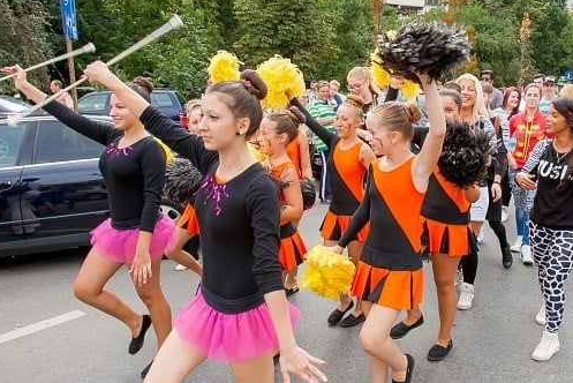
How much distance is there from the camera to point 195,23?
67.1ft

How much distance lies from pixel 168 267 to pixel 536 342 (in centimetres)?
398

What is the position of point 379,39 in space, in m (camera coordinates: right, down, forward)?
(0.53, -0.85, 2.81)

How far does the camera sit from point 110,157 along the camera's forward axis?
3.46 meters

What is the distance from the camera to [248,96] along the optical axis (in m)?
2.28

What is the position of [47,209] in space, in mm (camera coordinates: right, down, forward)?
(-2504, 191, 5892)

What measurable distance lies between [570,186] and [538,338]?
1255mm

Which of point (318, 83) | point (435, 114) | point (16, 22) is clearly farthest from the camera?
point (16, 22)

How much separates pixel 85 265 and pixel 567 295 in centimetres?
405

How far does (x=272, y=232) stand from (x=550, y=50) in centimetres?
5121

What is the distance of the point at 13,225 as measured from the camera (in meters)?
5.80

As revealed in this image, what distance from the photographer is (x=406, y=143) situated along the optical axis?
288 cm

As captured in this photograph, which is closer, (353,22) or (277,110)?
(277,110)

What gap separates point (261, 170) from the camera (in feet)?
7.19

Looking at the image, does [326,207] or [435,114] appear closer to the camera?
[435,114]

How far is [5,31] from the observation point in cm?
1942

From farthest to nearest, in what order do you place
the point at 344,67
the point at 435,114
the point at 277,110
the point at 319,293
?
the point at 344,67 > the point at 277,110 > the point at 319,293 > the point at 435,114

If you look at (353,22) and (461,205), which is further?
(353,22)

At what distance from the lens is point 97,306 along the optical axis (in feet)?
11.7

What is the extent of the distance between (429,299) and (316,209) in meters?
4.09

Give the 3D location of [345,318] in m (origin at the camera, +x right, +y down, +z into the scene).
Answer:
(0.51, 1.07, 4.26)

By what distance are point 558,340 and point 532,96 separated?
271cm

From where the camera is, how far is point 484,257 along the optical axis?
573 centimetres
